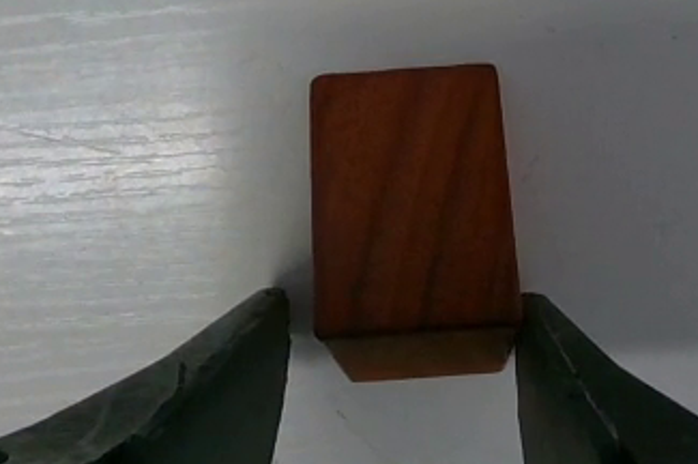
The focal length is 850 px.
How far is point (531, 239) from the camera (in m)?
0.147
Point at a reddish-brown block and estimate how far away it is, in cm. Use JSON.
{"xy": [415, 250], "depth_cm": 12.9}
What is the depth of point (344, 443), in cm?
16.4
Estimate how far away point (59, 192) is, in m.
0.140
